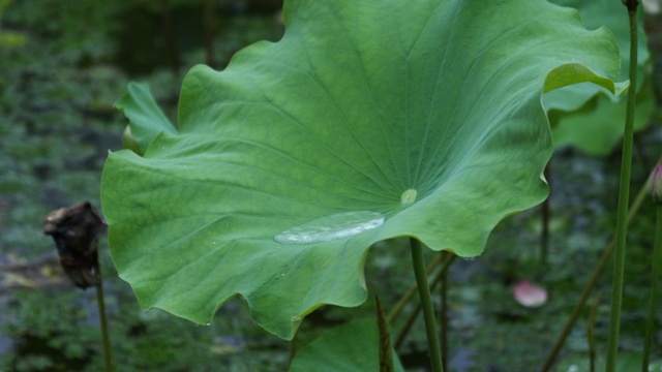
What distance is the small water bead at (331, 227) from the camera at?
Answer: ~131 cm
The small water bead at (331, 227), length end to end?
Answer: ~9 cm
